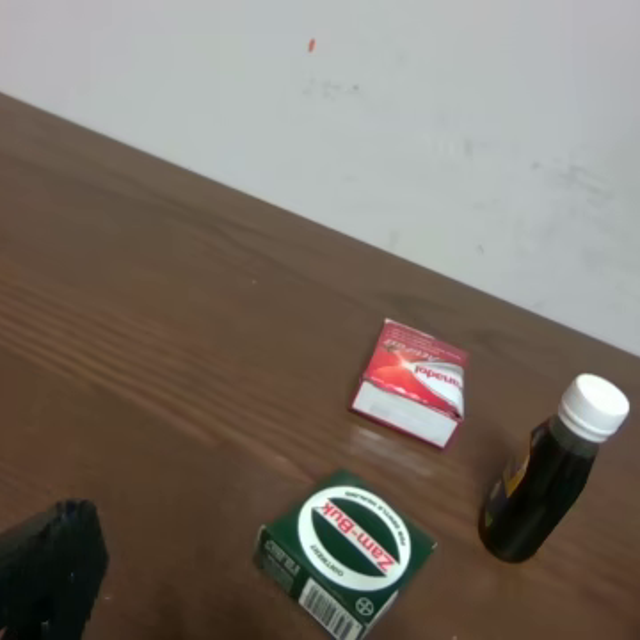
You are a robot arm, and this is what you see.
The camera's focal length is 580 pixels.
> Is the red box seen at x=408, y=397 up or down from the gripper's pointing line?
Down
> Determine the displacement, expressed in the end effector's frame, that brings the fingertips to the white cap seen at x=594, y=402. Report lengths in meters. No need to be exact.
Right: 0.11 metres, down: 0.08 metres, forward: 0.16 metres
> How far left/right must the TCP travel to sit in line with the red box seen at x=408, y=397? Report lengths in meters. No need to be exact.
Right: 0.03 metres
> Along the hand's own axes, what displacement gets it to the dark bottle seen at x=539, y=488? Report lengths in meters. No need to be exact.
Right: 0.09 metres, down: 0.14 metres, forward: 0.16 metres
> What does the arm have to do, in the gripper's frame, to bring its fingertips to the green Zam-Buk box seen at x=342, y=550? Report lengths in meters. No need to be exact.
Left: 0.01 metres, down: 0.13 metres, forward: 0.12 metres
